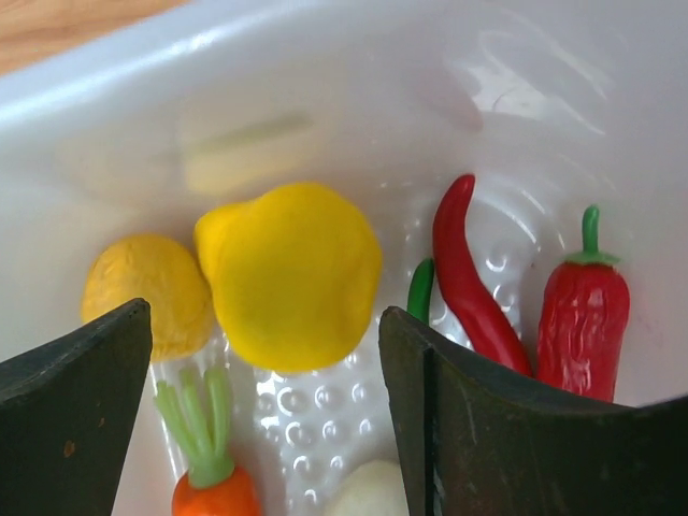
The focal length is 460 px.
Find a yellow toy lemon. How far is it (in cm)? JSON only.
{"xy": [288, 244], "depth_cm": 16.2}
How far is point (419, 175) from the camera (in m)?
0.200
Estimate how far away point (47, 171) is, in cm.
13.8
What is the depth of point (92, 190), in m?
0.158
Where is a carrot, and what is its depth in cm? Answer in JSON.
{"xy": [215, 489], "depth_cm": 21.5}
